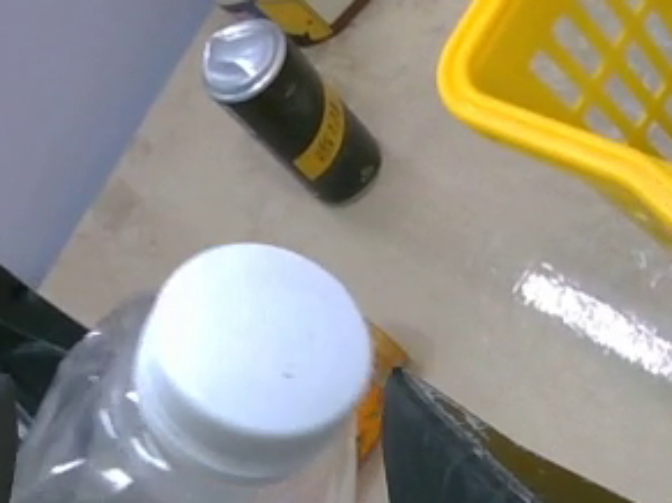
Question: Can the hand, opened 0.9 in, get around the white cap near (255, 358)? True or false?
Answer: false

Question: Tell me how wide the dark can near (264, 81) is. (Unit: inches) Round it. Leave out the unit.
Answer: 2

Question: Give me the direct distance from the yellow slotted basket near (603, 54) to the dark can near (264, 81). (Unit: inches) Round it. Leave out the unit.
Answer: 8

